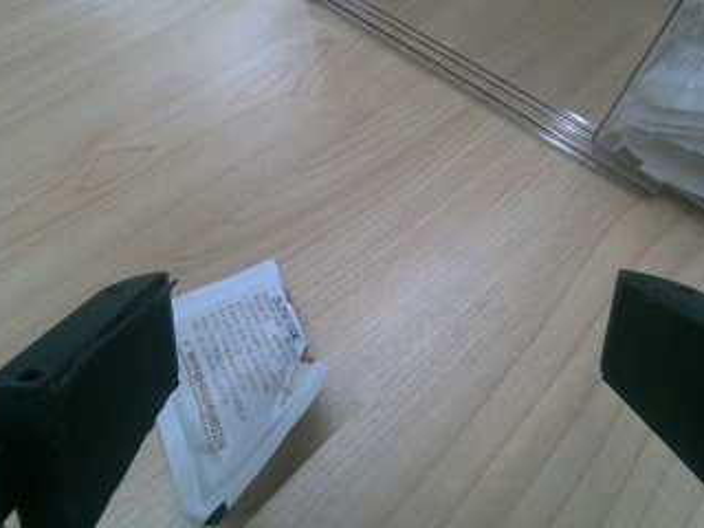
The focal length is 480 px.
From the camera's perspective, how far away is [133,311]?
0.08 meters

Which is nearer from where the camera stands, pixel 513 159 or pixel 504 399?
pixel 504 399

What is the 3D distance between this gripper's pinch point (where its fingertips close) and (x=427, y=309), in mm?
44

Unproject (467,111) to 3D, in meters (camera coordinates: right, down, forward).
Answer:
(0.048, -0.064, 0.201)

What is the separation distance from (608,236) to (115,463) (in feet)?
0.54

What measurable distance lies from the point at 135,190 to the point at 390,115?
105 mm

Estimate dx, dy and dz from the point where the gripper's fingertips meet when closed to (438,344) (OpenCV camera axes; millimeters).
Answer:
(21, 17, 34)

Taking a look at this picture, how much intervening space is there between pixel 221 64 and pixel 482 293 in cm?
15.1

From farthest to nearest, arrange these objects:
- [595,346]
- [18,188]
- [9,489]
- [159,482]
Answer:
[18,188], [595,346], [159,482], [9,489]

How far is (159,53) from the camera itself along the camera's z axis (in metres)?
0.21

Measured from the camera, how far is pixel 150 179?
0.579ft

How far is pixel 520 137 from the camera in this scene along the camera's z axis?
195 millimetres

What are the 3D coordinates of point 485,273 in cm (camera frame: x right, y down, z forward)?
(4.4, 0.3, 16.1)

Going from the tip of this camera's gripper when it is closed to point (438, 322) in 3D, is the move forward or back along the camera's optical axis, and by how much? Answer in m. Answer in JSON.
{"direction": "forward", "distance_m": 0.037}

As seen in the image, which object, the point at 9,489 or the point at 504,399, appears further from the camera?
the point at 504,399

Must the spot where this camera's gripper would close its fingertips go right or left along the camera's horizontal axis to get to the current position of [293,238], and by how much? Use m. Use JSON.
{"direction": "left", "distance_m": 0.026}

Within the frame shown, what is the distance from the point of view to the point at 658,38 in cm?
16.5

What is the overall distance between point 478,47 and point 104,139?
168 mm

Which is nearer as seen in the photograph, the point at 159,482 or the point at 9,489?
the point at 9,489

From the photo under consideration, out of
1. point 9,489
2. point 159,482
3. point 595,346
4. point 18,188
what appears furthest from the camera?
point 18,188

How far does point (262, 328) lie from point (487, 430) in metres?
0.07

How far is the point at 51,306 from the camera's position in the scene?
0.15 m

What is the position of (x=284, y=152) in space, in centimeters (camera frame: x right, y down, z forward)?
(-2.6, -4.3, 18.5)

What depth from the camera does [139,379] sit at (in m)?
0.08

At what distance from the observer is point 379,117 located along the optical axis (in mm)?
197

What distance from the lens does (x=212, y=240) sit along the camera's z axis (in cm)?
16.4

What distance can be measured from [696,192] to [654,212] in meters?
0.01
